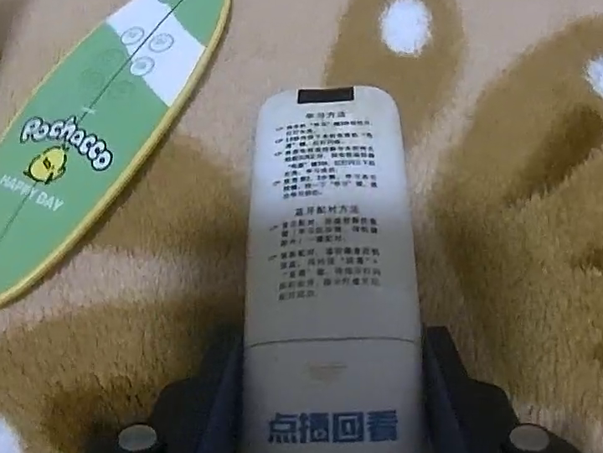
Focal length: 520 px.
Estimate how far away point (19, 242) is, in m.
0.127
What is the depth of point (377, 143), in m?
0.131
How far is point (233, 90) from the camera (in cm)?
16.1
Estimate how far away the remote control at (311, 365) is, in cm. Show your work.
Real span ≈ 3.8 cm
Edges: (243, 367), (421, 363)
Apparent span = √((421 - 243)² + (367 - 363)²) = 178 px
Depth = focal length × real span / apparent span = 520 × 3.8 / 178 = 11.1 cm
